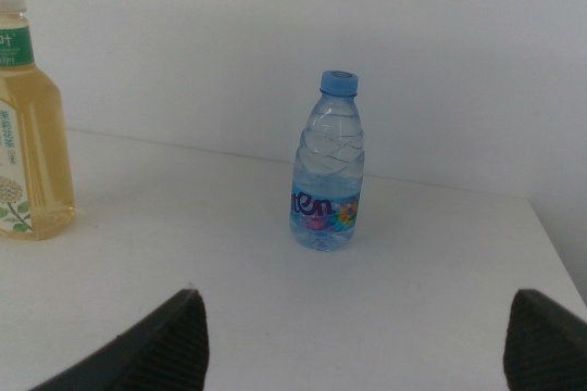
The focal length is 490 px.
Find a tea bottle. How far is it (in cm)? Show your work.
Pixel: (22, 129)
Edge pixels: (29, 30), (29, 239)
Size in pixels = 239 - 30 = 209 px
Real size ≈ 17.3 cm
Depth = focal length · real size / size in pixels = 490 · 17.3 / 209 = 40.6 cm
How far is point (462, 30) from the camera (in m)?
0.563
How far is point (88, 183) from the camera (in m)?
0.530
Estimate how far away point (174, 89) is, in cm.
63.2
